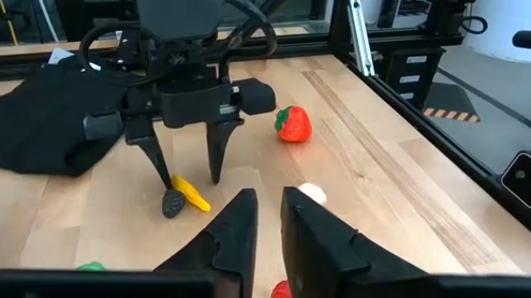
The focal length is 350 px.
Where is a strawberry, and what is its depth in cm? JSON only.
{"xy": [293, 123], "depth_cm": 42.4}
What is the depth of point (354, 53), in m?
0.67
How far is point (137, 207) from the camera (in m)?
0.35
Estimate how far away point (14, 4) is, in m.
2.19
